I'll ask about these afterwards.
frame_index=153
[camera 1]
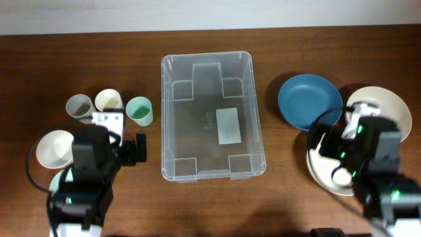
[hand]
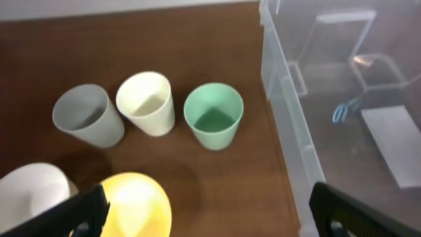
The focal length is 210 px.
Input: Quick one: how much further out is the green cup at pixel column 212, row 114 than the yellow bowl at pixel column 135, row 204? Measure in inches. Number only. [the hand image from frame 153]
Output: 2.0
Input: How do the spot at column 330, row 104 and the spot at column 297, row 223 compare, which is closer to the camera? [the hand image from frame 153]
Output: spot at column 297, row 223
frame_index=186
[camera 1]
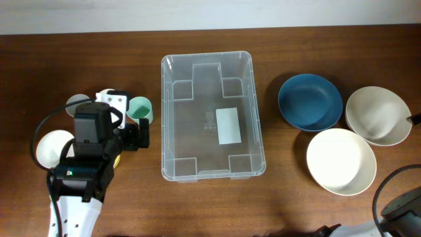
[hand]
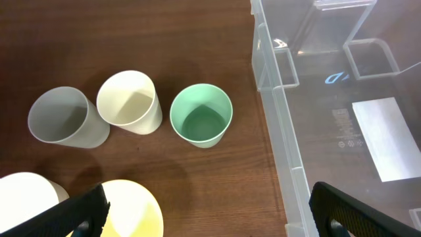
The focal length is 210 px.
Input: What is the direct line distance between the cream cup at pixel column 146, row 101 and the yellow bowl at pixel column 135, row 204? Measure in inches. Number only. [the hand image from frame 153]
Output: 6.2
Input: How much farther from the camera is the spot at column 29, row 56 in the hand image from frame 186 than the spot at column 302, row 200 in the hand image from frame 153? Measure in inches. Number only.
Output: 5.5
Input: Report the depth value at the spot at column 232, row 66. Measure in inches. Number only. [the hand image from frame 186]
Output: 15.1
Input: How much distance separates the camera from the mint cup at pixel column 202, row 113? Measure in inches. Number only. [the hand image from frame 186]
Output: 13.4
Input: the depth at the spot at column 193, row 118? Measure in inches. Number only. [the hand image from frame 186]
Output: 13.4
